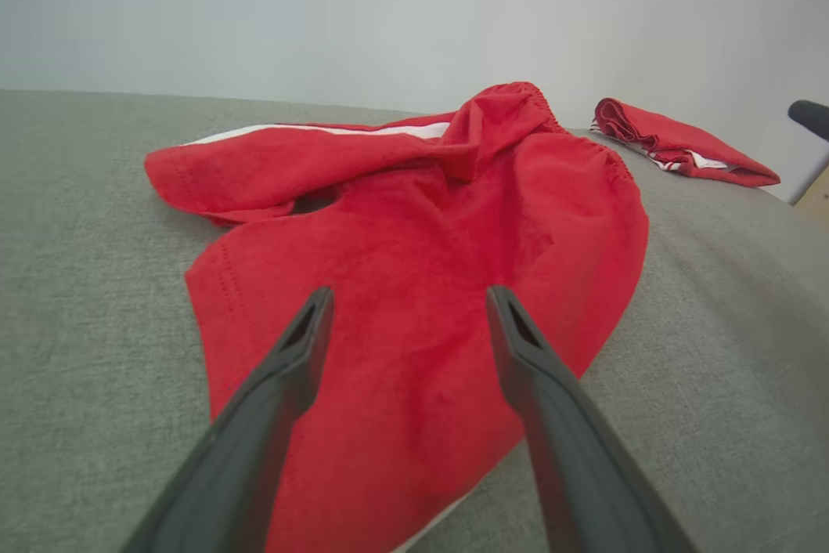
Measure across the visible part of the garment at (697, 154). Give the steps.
Physical span ≈ 23.9 cm
Edges: (595, 118), (777, 183)
Apparent span = √((777 − 595)² + (183 − 118)²) = 193 px
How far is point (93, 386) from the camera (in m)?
0.130
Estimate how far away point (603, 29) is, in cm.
58.6
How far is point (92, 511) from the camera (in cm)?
10.9
